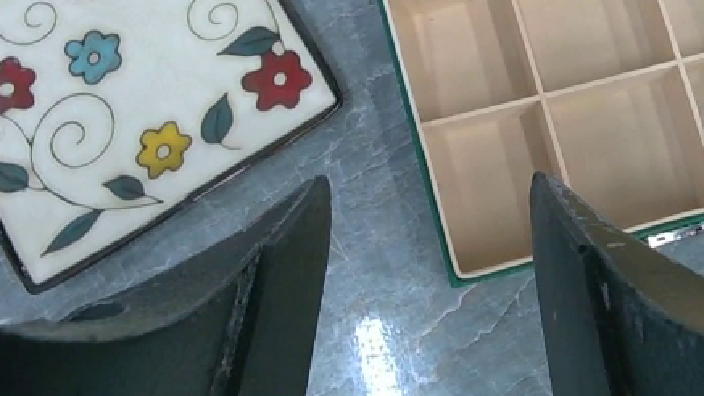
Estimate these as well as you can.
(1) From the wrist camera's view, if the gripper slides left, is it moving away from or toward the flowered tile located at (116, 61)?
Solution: Toward.
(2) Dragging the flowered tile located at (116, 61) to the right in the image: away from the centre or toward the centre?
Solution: Toward the centre.
